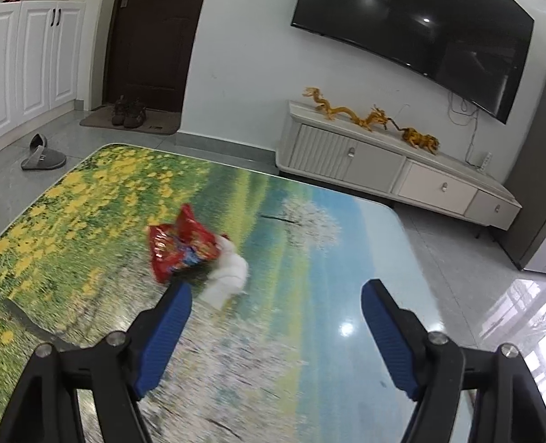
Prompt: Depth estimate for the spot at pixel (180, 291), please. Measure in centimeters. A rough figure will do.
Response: 10 cm.

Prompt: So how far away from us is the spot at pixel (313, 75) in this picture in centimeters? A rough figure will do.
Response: 132 cm.

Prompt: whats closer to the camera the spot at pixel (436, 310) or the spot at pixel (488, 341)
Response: The spot at pixel (436, 310).

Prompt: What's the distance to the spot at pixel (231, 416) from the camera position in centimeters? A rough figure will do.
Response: 17 cm.

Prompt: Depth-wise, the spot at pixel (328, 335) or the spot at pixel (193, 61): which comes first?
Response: The spot at pixel (328, 335).

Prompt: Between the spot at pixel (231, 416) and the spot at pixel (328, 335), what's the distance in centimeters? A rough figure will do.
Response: 13 cm.

